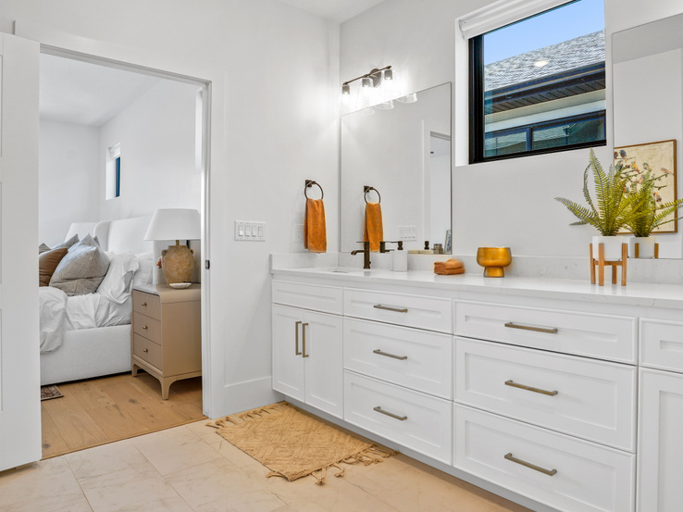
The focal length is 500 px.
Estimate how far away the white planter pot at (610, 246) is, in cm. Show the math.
Edge pixels: (591, 248), (634, 247)
Real span: about 16.0 cm
Apparent span = sqrt((634 - 591)^2 + (248 - 247)^2) = 43 px
Depth = focal length * real span / apparent span = 500 * 16.0 / 43 = 186.0 cm
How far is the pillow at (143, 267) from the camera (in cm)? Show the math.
Edge pixels: (146, 252), (142, 285)
Real span: about 25.8 cm
Apparent span = sqrt((146 - 142)^2 + (285 - 252)^2) = 33 px
Depth = focal length * real span / apparent span = 500 * 25.8 / 33 = 390.9 cm
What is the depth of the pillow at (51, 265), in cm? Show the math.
Edge pixels: (63, 247), (40, 286)
Real span: about 36.2 cm
Apparent span = sqrt((63 - 40)^2 + (286 - 247)^2) = 45 px
Depth = focal length * real span / apparent span = 500 * 36.2 / 45 = 402.2 cm
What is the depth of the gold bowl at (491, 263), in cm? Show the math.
Edge pixels: (476, 260), (511, 260)
Real span: about 16.0 cm
Apparent span = 511 - 476 = 35 px
Depth = focal length * real span / apparent span = 500 * 16.0 / 35 = 228.6 cm
